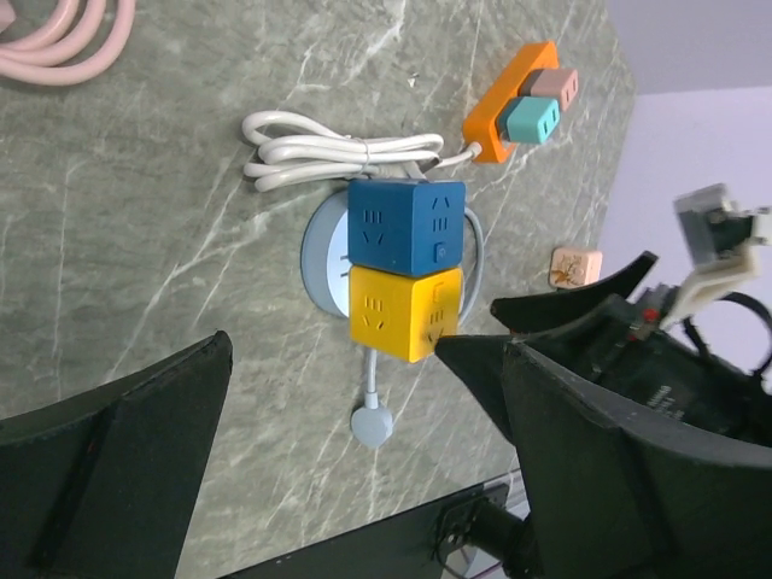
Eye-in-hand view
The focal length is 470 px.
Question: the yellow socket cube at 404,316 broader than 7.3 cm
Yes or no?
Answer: no

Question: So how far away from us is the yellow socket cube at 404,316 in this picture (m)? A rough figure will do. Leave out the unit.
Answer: 0.31

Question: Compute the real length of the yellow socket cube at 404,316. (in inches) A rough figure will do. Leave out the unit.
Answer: 3

